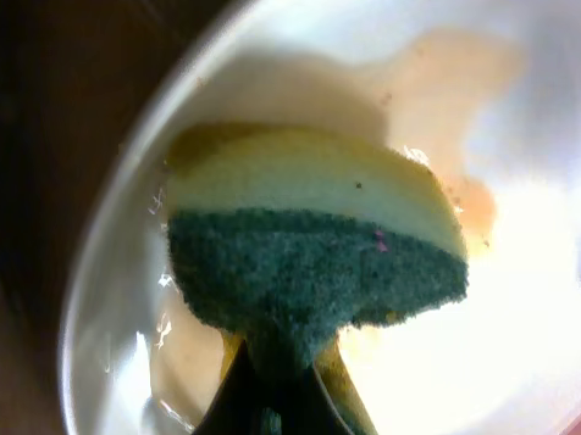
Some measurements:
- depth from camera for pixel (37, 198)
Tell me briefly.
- 75 millimeters from the camera.
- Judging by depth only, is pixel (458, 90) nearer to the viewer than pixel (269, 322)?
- Nope
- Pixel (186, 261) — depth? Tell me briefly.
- Roughly 77 millimeters.
